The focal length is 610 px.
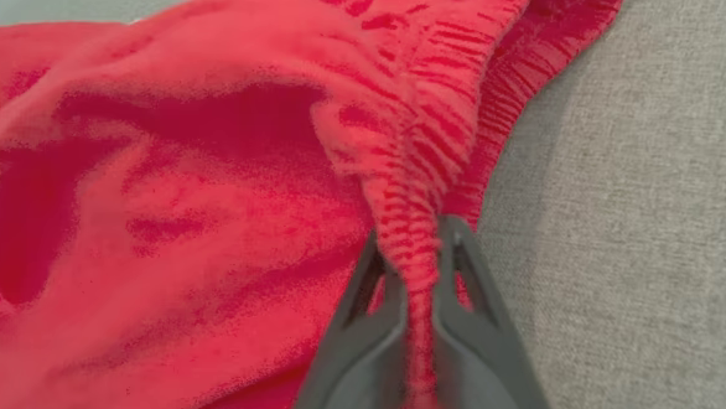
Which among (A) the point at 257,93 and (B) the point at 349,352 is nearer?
(B) the point at 349,352

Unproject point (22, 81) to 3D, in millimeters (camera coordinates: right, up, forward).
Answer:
(-113, 41, 208)

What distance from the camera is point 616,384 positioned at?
0.451ft

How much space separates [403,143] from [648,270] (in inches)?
3.09

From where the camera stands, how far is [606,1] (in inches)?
8.01

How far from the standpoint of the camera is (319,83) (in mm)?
117

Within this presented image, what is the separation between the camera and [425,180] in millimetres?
115

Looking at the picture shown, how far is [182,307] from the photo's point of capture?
13.3 cm

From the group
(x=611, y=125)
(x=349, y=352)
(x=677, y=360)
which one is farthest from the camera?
(x=611, y=125)

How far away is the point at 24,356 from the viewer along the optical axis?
5.95 inches

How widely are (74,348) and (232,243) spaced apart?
0.150 feet

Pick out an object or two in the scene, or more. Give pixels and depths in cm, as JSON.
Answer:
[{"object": "elastic waistband", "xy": [459, 65], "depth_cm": 14.2}]

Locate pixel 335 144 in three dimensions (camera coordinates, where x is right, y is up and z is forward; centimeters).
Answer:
(-0.5, 1.1, 11.2)

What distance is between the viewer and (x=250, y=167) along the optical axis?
13.5cm

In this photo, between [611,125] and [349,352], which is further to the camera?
[611,125]

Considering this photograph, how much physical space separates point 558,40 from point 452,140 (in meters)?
0.098

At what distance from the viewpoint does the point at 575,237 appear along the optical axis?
163mm

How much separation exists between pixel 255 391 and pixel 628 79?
0.145 meters
